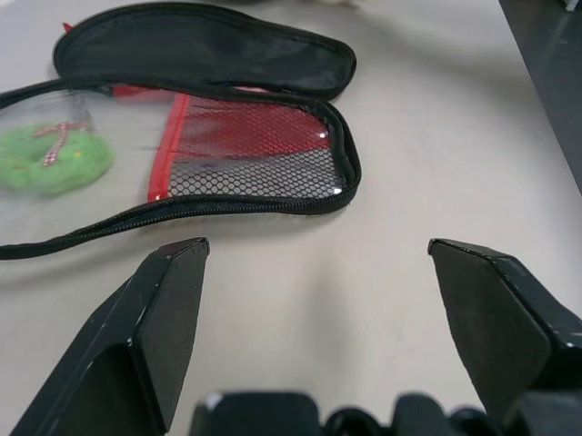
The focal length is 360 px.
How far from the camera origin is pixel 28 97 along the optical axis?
255 mm

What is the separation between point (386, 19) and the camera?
353 millimetres

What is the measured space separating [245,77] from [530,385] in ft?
0.877

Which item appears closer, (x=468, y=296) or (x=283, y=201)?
(x=468, y=296)

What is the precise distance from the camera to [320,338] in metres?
0.145

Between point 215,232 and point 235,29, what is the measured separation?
0.247 m

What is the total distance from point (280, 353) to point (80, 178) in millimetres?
150

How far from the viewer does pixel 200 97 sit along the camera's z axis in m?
0.257

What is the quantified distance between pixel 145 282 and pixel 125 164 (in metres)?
0.164

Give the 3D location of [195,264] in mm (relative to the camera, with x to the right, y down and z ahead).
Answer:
(-24, 11, 91)

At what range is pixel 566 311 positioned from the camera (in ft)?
0.203

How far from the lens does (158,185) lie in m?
0.199

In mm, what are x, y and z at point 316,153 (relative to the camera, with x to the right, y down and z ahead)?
(16, -40, 218)

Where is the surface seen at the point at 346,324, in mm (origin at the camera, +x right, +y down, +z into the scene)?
(24, 44, 149)

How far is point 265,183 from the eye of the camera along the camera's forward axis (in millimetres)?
195

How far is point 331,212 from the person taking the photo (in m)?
0.189

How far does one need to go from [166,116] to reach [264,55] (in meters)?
0.111

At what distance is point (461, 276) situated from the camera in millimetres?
85

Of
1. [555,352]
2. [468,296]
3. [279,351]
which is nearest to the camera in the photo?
[555,352]

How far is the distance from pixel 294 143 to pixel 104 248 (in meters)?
0.122

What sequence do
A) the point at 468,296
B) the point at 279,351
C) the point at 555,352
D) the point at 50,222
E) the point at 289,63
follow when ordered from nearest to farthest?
the point at 555,352 → the point at 468,296 → the point at 279,351 → the point at 50,222 → the point at 289,63

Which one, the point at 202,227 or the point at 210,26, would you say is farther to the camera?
the point at 210,26

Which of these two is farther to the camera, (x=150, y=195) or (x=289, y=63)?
(x=289, y=63)
